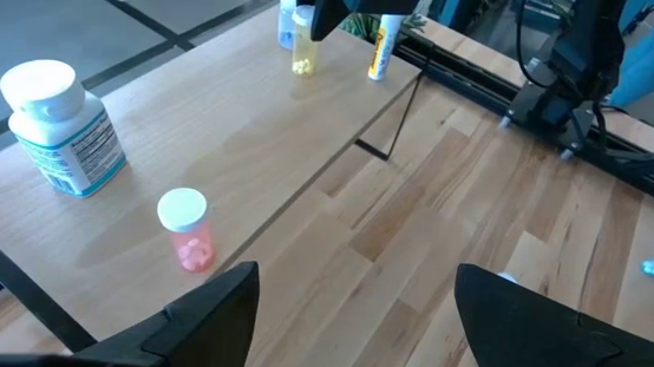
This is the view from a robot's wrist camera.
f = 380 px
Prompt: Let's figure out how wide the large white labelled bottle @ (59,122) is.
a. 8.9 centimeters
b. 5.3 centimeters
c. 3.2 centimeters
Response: b

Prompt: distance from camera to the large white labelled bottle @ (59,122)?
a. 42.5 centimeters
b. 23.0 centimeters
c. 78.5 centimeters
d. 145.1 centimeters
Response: b

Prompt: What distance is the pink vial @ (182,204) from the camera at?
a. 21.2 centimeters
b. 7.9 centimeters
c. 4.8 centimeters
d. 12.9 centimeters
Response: a

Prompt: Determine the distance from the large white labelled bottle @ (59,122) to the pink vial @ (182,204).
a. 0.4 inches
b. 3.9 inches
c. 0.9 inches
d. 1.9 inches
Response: b

